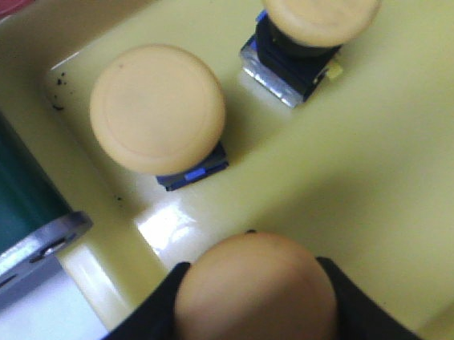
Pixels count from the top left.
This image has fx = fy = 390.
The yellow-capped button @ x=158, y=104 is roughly 3.8 cm across.
